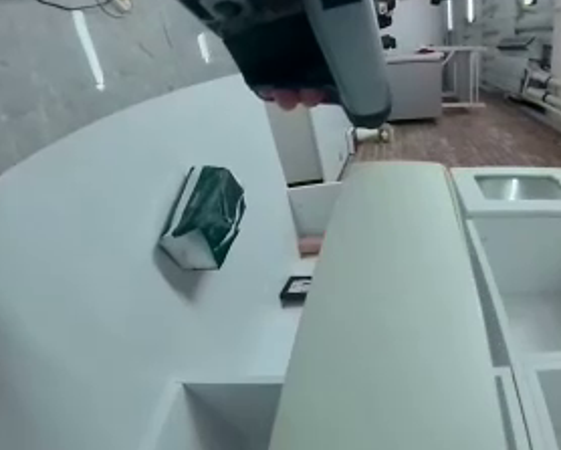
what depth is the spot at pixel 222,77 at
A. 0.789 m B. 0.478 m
A. 0.789 m
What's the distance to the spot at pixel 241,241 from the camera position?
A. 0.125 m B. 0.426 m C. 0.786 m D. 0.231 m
C. 0.786 m
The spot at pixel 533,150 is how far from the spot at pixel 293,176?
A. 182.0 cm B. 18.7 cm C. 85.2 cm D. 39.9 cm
A. 182.0 cm
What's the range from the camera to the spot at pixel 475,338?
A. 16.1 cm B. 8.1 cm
B. 8.1 cm
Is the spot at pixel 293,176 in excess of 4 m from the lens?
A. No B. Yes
A. No
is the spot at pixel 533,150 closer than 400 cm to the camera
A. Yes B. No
A. Yes
